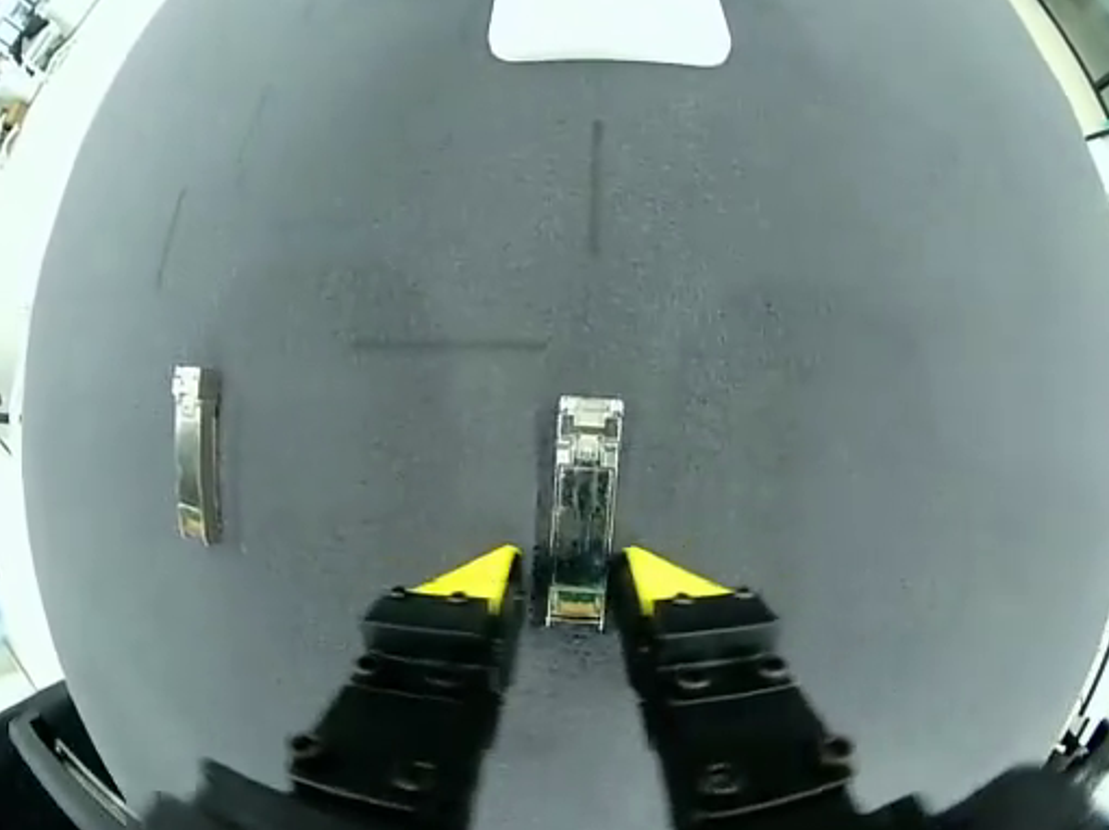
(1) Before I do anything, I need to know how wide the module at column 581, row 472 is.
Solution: ~16 mm
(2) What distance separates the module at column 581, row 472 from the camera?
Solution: ~107 mm
